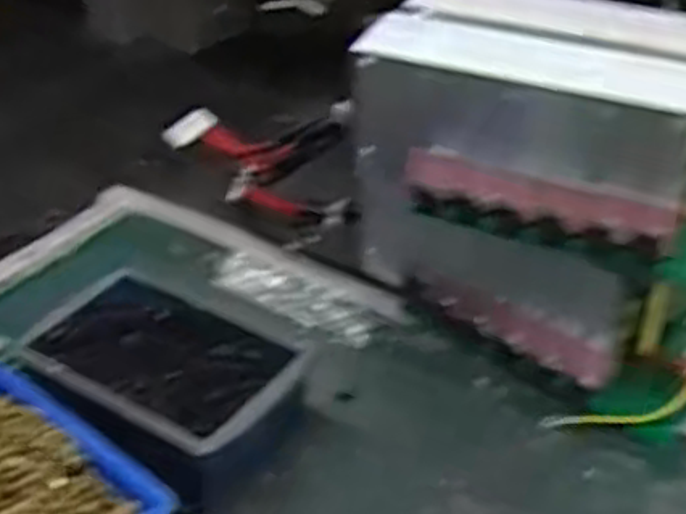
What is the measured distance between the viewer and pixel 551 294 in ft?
1.940

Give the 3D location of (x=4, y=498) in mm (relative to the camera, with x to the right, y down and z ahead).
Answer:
(-158, 113, 471)

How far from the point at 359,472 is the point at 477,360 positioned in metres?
0.115

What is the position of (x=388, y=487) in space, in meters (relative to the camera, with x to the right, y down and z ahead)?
(0.023, 0.118, 0.531)

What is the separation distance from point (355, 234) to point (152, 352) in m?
0.176

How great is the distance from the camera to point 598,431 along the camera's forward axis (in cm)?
57.3

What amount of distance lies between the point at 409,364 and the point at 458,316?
4.1 centimetres

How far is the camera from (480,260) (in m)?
0.613

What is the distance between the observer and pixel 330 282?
2.292 feet

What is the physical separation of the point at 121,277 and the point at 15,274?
4.42 inches

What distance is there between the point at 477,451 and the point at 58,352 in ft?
0.756

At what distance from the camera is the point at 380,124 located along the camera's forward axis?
56.5 centimetres

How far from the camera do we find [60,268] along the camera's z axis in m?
0.689

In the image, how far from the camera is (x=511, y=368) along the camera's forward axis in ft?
1.979

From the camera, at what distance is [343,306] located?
2.187 ft

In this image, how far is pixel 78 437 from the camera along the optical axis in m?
0.493

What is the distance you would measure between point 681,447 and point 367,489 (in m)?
0.169

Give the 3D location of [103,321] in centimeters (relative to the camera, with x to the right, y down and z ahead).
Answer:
(-13.3, 3.6, 56.7)
